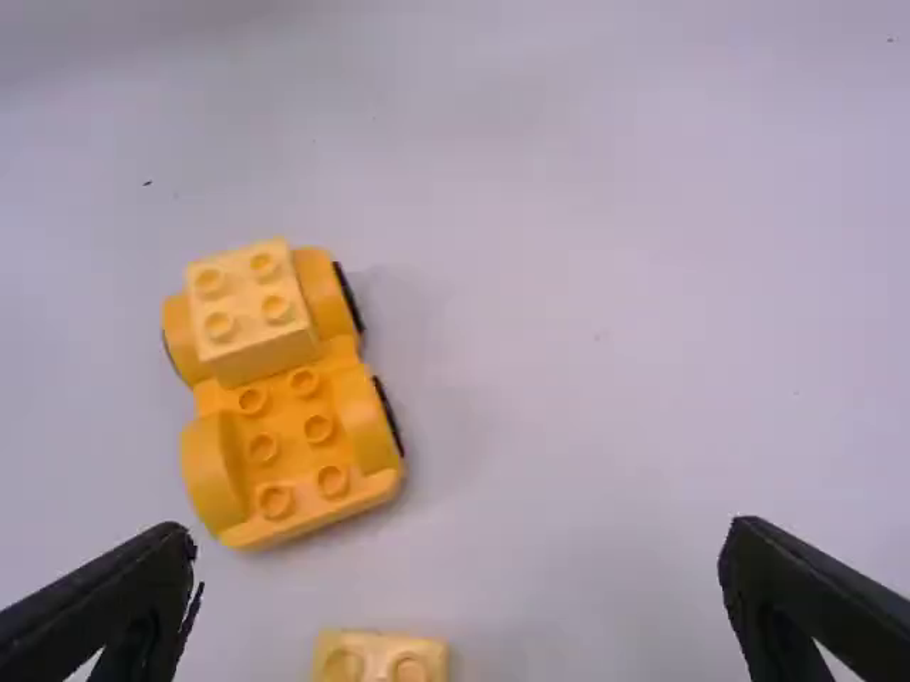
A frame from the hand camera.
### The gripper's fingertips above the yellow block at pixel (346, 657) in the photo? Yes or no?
yes

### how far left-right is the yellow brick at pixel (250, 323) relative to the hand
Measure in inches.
2.4 to the left

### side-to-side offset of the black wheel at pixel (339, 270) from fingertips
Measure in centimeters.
4.1 to the left

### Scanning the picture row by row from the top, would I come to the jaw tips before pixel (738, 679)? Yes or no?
yes

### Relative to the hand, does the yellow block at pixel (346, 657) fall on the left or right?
left

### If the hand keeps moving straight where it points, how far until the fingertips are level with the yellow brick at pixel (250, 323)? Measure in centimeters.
7.7

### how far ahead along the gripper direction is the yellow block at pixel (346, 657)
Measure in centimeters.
1.7

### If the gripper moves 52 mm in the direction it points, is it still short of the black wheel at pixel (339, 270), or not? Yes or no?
yes

